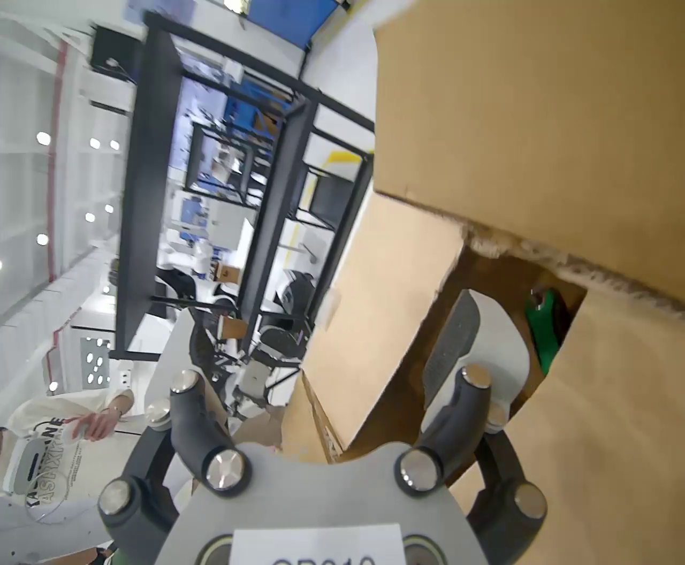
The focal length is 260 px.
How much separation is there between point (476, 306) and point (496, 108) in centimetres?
10.0

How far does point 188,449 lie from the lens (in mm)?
62

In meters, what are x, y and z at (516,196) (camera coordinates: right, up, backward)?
(0.085, 0.037, -0.115)

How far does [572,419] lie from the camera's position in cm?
11.0

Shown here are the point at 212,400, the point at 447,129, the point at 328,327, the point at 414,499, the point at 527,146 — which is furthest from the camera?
the point at 328,327

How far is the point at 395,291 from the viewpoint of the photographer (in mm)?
212

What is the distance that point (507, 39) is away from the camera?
105 mm

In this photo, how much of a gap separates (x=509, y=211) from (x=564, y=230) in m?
0.026

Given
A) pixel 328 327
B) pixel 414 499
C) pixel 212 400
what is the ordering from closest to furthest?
pixel 414 499 < pixel 212 400 < pixel 328 327

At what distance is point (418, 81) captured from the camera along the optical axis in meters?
0.159

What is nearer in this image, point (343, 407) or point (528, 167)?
point (528, 167)

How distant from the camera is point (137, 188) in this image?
53.6cm

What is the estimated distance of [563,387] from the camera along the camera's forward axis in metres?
0.118

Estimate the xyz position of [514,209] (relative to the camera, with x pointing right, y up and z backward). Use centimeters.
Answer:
(8.5, 3.1, -11.7)

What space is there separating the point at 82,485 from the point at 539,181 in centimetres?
109.4

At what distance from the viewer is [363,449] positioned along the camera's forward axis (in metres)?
0.257

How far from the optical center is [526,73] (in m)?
0.101

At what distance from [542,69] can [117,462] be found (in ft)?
3.650

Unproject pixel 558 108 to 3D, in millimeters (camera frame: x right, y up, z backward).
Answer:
(89, 66, -93)

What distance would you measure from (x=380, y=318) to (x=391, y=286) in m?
0.030

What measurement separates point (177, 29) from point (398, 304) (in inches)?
25.62

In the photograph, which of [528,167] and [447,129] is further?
[447,129]

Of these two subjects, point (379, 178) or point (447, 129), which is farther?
point (379, 178)
